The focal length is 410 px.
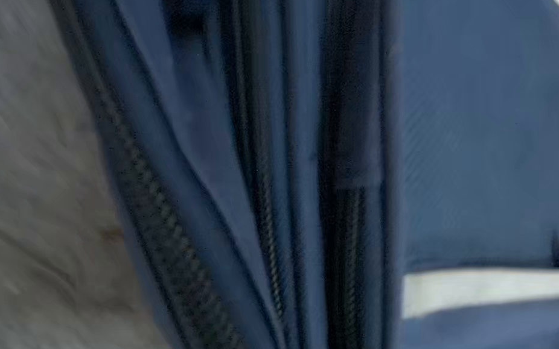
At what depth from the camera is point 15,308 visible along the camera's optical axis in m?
0.121

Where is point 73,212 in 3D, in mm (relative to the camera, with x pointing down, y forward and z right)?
(12, 133, -61)

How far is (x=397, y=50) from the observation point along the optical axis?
0.287 feet

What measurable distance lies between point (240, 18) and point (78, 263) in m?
0.089

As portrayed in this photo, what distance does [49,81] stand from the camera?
134 mm

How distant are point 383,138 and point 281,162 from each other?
22mm

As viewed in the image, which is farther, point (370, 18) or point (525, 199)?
point (525, 199)

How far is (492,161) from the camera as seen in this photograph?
0.120m

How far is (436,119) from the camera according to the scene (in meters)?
0.101

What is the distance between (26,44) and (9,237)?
0.167ft

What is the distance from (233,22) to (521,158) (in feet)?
0.356

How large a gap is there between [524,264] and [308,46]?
104 millimetres

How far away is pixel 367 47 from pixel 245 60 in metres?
0.026

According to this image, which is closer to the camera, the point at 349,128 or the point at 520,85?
the point at 349,128

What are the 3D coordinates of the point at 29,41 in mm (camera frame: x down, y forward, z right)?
(-33, 133, -68)

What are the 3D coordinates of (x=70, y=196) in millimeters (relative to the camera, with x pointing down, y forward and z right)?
(8, 133, -62)

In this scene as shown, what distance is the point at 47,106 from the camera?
0.437 feet

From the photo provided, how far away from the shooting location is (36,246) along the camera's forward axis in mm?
126

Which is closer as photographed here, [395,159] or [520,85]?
[395,159]

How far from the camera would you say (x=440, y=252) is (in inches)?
3.85

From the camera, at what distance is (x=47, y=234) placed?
0.128m
